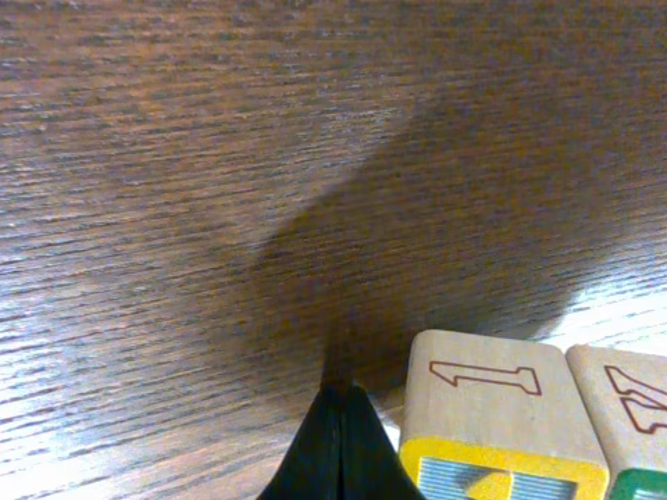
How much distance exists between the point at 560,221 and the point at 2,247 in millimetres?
103

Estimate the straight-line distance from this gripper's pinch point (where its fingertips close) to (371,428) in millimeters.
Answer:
23

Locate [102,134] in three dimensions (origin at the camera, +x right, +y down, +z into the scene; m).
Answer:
(-0.034, -0.017, 0.068)

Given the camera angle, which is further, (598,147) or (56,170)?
(598,147)

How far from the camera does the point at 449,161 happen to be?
0.08 m

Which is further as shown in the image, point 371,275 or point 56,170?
point 371,275

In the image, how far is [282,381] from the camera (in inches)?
3.61

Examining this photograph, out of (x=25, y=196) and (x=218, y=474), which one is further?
(x=218, y=474)

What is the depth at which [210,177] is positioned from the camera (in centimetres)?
7.4

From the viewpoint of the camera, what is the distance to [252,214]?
0.08 metres

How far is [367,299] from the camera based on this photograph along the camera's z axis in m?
0.09

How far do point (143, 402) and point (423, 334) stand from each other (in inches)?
2.22

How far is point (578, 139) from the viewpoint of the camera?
0.295ft

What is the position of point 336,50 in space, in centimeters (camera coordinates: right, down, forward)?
(0.1, -3.2, 7.2)

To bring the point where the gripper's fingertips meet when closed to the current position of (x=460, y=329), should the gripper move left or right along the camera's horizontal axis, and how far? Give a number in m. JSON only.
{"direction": "right", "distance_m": 0.026}

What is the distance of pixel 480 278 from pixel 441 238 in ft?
0.05

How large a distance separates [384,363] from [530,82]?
63 mm

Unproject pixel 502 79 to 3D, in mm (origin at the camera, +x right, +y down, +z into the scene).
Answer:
(31, -31, 81)

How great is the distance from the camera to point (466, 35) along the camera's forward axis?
0.251 ft

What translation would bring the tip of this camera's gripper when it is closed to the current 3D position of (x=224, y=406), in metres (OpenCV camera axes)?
(-0.024, -0.003, -0.005)

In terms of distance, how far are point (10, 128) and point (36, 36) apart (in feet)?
0.04

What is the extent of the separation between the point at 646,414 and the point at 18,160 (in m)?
0.11

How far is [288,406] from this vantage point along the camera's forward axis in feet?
0.31

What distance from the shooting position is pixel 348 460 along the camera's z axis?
0.07 metres

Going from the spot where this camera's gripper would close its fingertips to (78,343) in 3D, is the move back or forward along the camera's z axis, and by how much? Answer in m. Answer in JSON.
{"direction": "back", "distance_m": 0.017}
